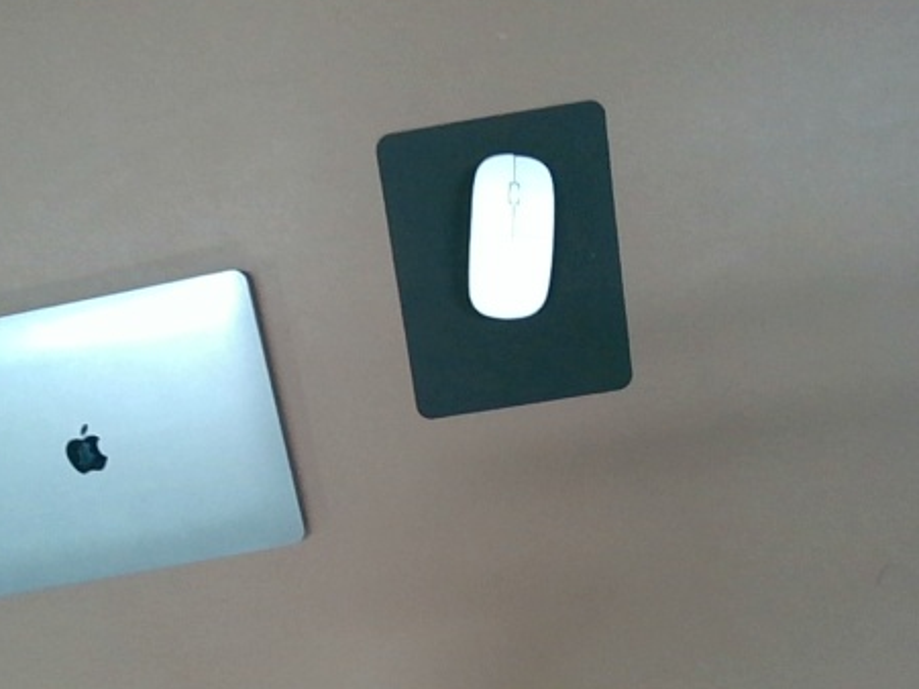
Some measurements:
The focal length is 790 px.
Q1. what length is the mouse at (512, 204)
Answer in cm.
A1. 11.4 cm

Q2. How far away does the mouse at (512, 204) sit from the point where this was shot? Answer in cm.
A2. 54.9 cm

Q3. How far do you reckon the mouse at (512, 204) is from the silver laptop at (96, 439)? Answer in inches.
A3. 13.9 in

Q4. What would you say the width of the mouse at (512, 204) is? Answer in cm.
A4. 5.7 cm

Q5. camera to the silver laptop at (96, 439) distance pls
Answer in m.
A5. 0.601 m

